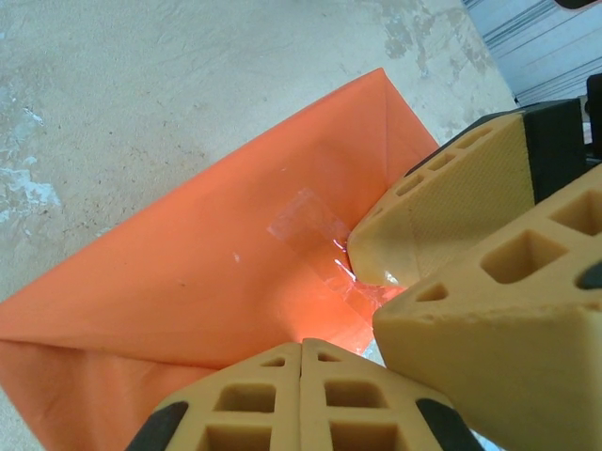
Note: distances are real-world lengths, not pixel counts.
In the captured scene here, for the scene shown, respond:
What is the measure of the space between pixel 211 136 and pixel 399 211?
186mm

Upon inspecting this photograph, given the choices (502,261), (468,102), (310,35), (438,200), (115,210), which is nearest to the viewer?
(502,261)

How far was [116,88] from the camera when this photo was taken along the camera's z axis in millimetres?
230

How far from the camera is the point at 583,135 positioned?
104 mm

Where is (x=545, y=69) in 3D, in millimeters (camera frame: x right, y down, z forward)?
(398, -248, 582)

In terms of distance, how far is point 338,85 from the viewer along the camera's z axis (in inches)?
13.56

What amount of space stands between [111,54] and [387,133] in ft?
0.650

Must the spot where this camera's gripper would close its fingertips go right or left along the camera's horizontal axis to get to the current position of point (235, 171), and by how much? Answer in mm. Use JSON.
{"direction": "left", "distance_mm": 18}

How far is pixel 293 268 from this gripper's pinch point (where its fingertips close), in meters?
0.024

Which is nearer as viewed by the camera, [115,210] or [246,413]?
[246,413]

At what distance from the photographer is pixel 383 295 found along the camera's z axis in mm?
120

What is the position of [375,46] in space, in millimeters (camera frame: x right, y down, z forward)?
(83, -187, 386)

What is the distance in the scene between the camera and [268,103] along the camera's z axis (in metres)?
0.295

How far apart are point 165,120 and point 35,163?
8.0 cm

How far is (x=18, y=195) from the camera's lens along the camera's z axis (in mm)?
193

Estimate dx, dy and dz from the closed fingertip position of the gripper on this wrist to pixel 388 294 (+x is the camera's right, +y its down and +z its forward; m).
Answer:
(0.029, -0.011, 0.027)

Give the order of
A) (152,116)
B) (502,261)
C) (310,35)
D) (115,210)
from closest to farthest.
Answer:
(502,261) → (115,210) → (152,116) → (310,35)

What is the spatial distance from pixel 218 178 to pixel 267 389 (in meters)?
0.056

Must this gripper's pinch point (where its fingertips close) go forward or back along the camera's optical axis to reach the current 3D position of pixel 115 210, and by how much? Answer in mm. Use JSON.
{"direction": "forward", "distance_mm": 124}

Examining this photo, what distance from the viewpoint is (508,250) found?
0.193 ft

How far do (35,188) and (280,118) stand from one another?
0.178 m

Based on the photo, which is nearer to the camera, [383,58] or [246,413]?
[246,413]

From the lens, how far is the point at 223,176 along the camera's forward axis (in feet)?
0.332

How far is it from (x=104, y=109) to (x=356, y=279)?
197 mm

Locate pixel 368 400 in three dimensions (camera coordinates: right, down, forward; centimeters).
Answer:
(1.4, 3.5, 7.2)

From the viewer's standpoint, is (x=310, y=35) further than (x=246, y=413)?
Yes

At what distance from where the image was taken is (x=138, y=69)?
0.241 metres
